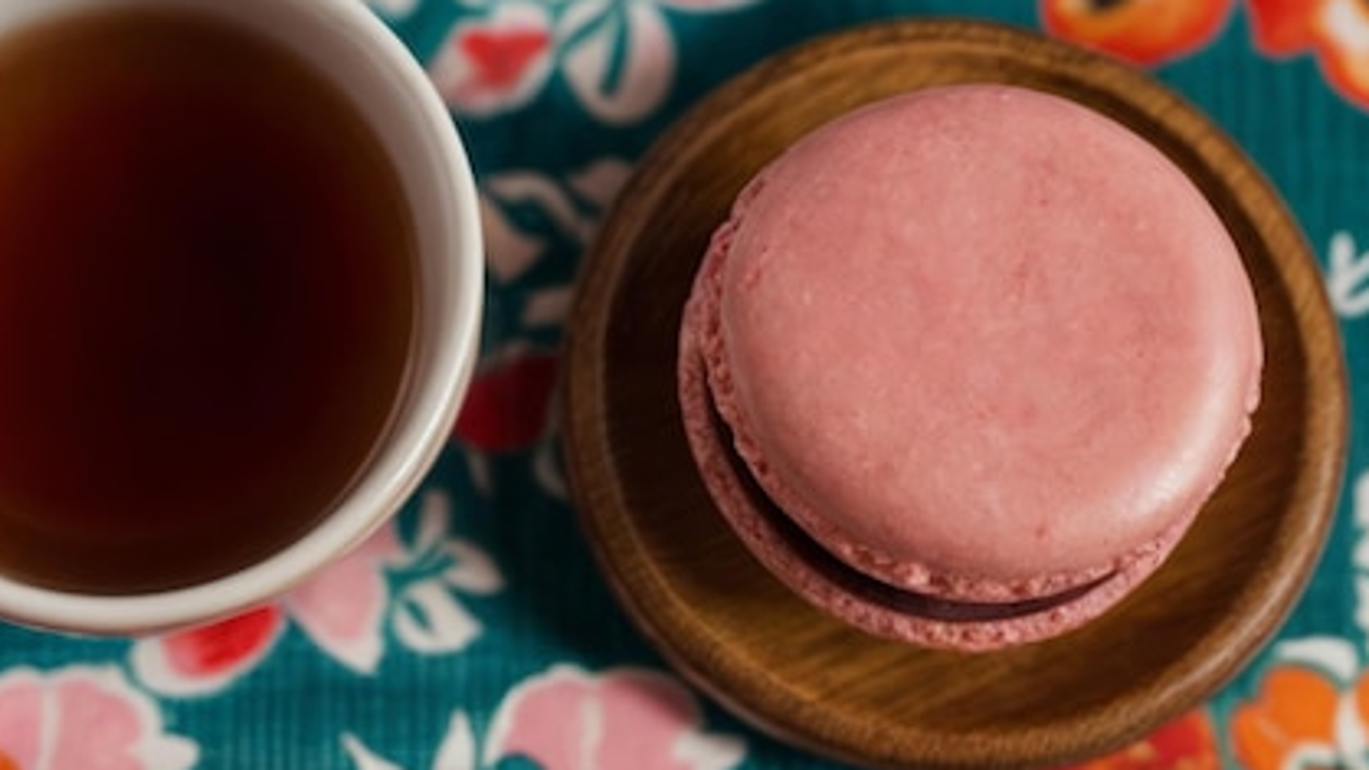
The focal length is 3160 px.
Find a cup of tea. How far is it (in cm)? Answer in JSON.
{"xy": [99, 273], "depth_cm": 38.5}
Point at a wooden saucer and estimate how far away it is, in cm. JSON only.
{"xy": [853, 663], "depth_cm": 39.4}
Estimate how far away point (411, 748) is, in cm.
40.9
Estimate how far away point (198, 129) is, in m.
0.385
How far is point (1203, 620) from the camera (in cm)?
39.1
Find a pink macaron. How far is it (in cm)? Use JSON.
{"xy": [967, 362], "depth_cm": 35.6}
